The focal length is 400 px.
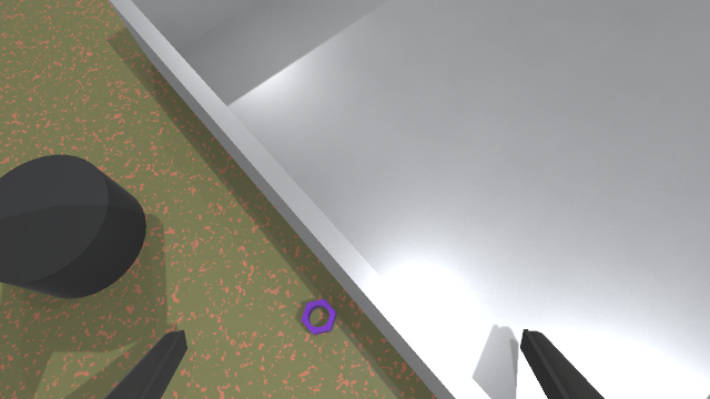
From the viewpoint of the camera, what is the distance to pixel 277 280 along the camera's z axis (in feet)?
0.446

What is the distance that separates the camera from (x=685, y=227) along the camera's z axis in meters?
0.135

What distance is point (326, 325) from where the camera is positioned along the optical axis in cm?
12.4

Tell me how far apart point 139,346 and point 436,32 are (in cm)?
16.5

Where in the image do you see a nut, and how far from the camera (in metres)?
[310,310], 0.127 metres

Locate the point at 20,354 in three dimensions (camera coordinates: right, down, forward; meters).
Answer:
(-0.107, 0.050, 0.129)

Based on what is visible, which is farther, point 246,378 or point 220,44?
point 220,44

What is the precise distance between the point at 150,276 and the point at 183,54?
0.318 ft

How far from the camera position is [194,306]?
133 mm

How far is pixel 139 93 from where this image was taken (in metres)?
0.171

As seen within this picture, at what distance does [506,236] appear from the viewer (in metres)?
0.136

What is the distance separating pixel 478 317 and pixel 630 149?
8.7 centimetres

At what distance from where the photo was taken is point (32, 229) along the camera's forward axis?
122mm

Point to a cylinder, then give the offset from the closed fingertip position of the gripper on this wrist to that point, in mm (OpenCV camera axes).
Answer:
[67,227], offset (-86, -31, 6)

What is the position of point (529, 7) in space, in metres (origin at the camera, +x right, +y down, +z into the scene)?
(0.078, -0.086, 0.179)

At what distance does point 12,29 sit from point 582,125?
10.08 inches

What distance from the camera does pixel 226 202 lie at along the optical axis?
0.149m

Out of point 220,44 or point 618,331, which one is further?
point 220,44

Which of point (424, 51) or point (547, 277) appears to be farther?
point (424, 51)

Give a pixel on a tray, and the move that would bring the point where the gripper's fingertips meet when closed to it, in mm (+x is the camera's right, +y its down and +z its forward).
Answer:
(477, 171), offset (45, -50, 32)
